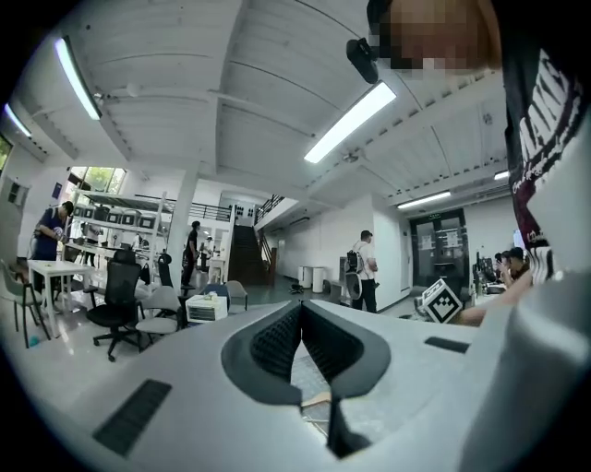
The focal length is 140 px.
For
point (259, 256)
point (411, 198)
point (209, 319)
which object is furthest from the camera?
point (259, 256)

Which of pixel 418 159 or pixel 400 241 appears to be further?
pixel 400 241

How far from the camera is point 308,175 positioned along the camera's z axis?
8.776ft

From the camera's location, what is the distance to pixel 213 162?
6.491 ft

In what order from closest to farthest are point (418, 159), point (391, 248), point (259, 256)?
1. point (418, 159)
2. point (391, 248)
3. point (259, 256)

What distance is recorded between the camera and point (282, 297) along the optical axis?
312.5cm

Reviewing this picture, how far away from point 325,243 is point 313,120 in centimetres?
328.6

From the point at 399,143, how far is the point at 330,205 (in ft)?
6.993

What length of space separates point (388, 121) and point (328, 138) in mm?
876

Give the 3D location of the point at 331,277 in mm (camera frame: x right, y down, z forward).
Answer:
(989, 1246, 3767)

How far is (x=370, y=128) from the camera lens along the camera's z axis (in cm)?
141.9

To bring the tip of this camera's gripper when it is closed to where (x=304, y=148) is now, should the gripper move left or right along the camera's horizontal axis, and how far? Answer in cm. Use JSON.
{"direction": "right", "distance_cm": 10.6}

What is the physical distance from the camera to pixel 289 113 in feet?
4.425

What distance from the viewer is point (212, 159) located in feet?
6.197

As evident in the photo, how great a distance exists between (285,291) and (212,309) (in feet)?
8.337

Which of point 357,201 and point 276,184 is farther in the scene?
point 357,201

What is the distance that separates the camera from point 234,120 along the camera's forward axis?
4.606 feet

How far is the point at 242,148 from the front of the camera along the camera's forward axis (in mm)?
1948

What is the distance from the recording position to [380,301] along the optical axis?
2.723 metres

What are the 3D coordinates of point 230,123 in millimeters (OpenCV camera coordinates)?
(-880, -1463, 1458)

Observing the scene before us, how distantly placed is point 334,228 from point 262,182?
2.325 m

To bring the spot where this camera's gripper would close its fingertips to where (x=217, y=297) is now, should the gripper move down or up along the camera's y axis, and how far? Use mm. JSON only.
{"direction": "down", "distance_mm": 707}

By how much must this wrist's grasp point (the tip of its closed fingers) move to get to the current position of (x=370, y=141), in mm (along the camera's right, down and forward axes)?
(1039, -1370, 1518)

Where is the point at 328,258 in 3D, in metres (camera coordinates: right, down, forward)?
(0.919, 0.723, 3.985)

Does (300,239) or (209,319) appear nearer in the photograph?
(209,319)

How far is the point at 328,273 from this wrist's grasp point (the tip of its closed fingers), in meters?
4.061

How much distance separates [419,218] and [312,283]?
431.1 centimetres
